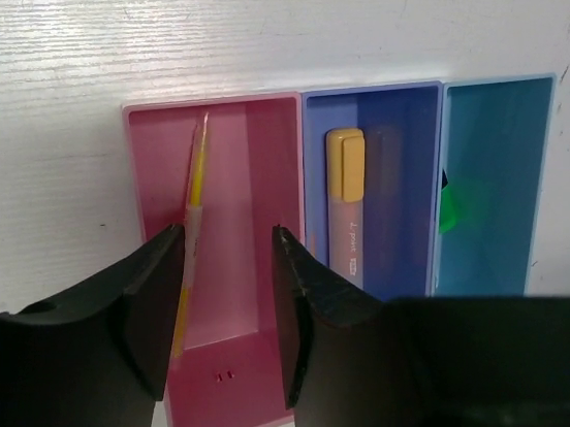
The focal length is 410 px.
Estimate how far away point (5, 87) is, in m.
0.199
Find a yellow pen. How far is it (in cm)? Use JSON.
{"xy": [197, 170], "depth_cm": 23.2}
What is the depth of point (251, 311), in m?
0.266
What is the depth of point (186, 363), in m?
0.248
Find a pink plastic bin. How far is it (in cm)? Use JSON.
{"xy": [224, 389], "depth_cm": 22.8}
